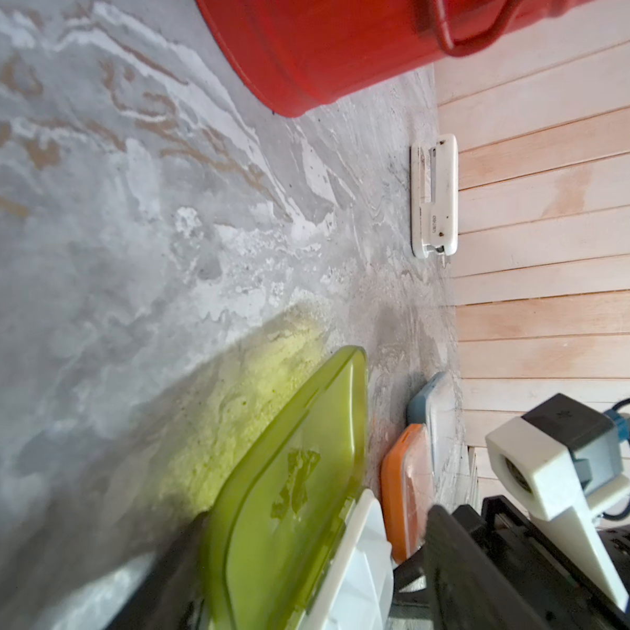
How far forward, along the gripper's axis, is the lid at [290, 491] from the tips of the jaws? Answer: 2.7 centimetres
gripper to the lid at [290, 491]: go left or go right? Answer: Left
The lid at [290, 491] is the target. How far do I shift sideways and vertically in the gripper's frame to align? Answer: Left by 1.1 centimetres, then down by 2.2 centimetres
